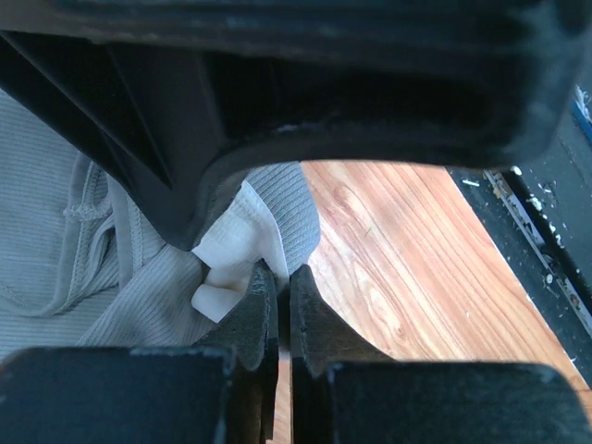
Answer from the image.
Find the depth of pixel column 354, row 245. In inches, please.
7.5 in
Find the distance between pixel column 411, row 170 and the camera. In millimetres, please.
202 mm
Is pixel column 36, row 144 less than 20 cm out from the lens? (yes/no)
yes
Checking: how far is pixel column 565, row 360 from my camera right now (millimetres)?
231 mm
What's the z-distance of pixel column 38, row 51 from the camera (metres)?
0.065 m
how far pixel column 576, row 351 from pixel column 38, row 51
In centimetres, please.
29.3 cm
